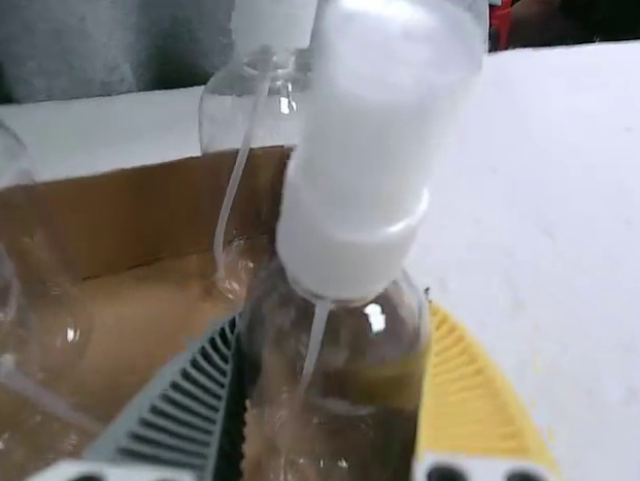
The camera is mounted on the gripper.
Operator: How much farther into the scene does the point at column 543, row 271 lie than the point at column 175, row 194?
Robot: 3 centimeters
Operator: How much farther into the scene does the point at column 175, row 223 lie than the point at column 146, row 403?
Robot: 14 centimeters
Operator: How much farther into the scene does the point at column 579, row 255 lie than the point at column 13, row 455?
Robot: 9 centimeters
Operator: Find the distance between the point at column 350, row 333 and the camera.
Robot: 9 centimeters
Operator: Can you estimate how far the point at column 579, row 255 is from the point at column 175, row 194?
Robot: 22 centimeters
